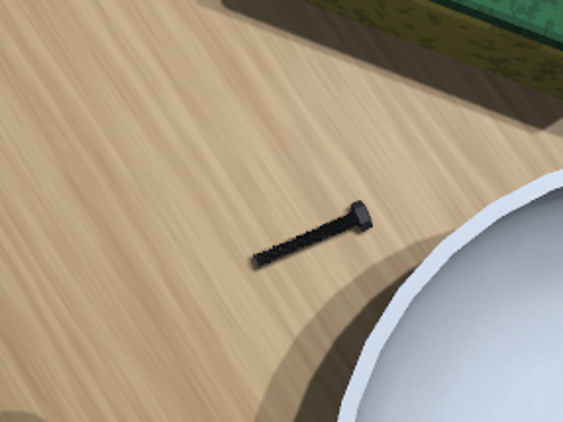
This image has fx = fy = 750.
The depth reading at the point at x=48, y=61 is 0.18 m.
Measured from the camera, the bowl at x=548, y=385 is 0.17 m away.
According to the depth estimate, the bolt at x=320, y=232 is 0.18 m from the camera.
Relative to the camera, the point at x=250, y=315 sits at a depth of 0.18 m.
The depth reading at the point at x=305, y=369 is 0.18 m.
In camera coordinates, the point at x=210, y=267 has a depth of 0.18 m.
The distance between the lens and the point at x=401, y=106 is 0.18 m.
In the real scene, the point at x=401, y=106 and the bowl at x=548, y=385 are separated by 0.07 m, point to point.
